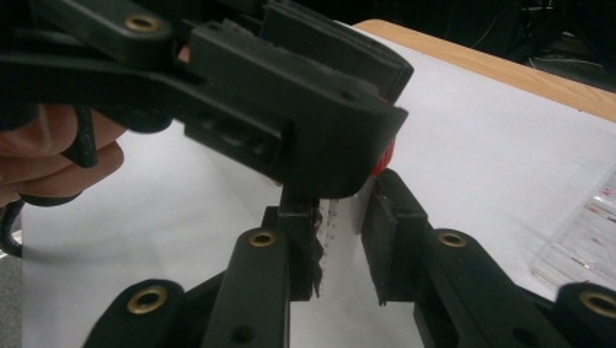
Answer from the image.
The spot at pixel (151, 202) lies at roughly 11 in from the camera.
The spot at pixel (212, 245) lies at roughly 10 in from the camera.
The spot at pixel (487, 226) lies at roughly 9 in from the camera.
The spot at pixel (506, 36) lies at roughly 52 in from the camera.
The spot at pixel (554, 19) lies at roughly 60 in from the camera.
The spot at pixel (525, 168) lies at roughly 11 in from the camera.
